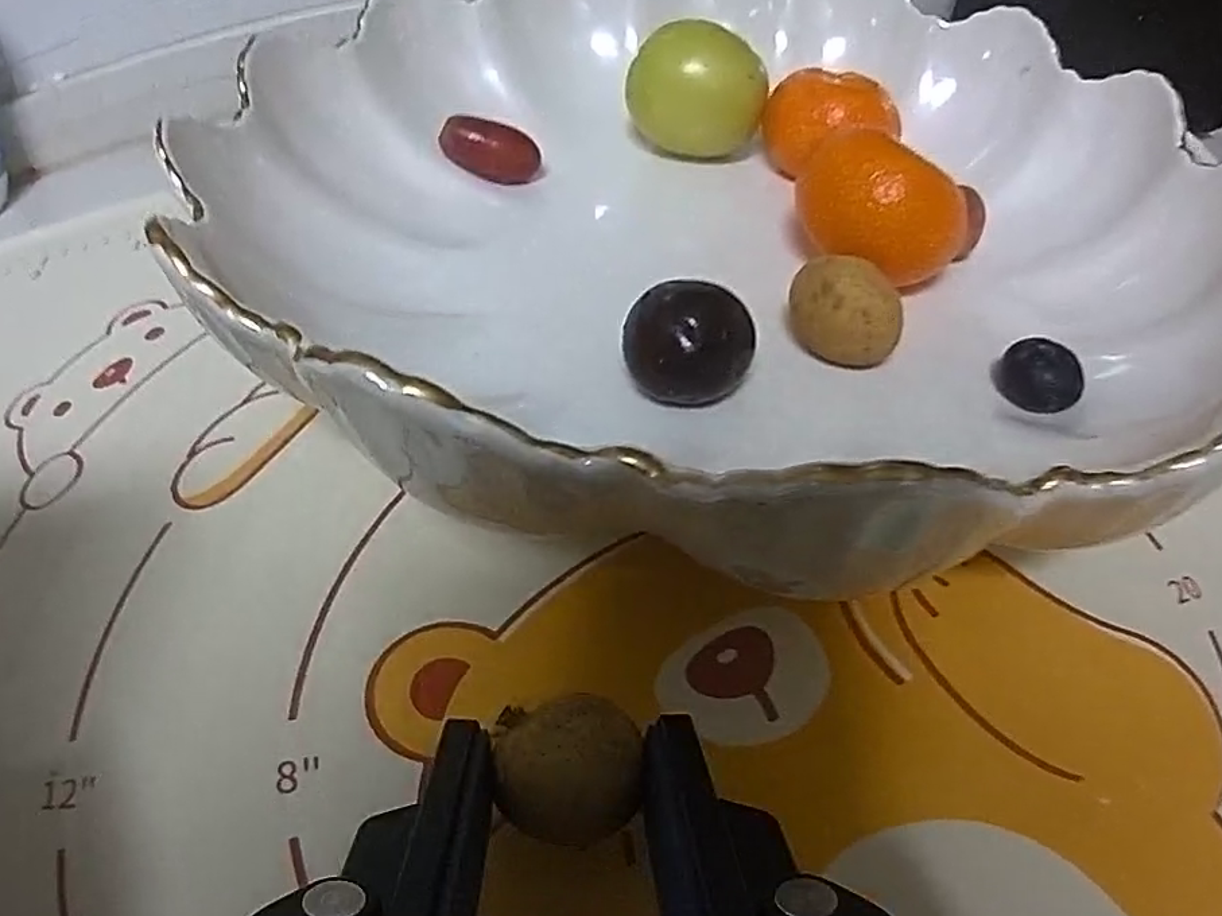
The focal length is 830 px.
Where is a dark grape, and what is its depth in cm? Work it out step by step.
Position in the image: (690, 336)
Edges: (623, 342), (755, 342)
Apparent size = 755 - 623 = 132 px
Actual size ≈ 2.9 cm
Distance = focal length × actual size / apparent size = 830 × 2.9 / 132 = 18.2 cm
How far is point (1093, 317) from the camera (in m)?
0.189
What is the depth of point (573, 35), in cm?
26.7
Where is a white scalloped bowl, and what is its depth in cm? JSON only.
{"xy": [443, 311], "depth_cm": 21.0}
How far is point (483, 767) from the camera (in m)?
0.109
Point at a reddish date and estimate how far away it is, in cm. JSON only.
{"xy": [503, 154], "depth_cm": 24.5}
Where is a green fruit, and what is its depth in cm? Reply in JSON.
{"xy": [698, 86], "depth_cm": 23.8}
